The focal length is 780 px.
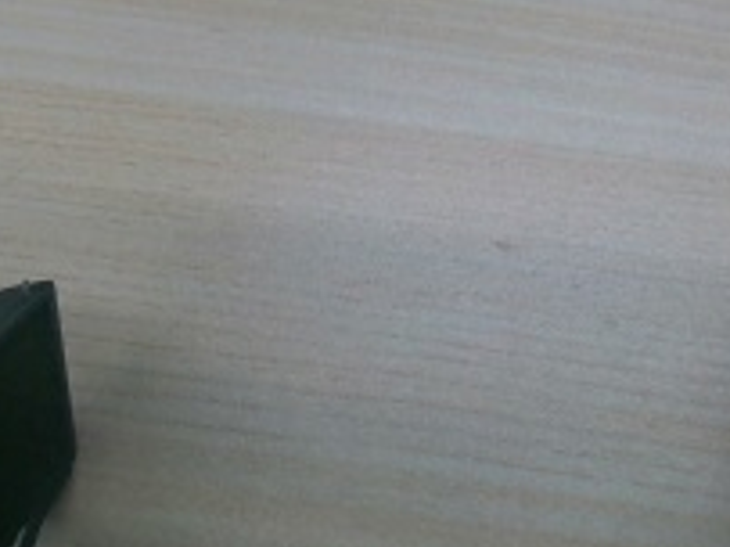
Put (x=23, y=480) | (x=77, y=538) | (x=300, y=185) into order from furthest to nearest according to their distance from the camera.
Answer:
(x=300, y=185) > (x=77, y=538) > (x=23, y=480)

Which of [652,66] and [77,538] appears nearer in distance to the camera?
[77,538]

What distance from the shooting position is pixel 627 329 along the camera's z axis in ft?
0.430

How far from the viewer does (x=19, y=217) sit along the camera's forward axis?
5.54 inches

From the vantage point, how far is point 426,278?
0.135 meters

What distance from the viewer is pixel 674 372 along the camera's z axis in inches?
5.04

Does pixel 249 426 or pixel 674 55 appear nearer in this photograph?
pixel 249 426

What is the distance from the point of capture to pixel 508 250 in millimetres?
137

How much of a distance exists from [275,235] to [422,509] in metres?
0.053

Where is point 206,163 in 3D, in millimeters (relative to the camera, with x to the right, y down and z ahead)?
(-29, -20, 145)

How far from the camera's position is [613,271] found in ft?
0.444

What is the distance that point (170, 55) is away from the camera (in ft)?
0.511

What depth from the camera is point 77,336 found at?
131mm

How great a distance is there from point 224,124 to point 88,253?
35mm

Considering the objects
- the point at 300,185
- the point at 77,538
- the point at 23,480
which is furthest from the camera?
the point at 300,185

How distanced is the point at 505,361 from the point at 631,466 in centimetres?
2.5

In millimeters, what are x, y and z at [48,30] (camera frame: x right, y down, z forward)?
(-64, -50, 159)

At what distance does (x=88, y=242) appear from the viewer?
0.139 m

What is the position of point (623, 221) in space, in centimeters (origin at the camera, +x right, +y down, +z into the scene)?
(4.7, -0.9, 14.0)

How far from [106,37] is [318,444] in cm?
9.4

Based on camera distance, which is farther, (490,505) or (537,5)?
(537,5)

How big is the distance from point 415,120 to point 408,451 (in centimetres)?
6.3

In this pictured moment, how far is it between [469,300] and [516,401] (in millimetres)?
19
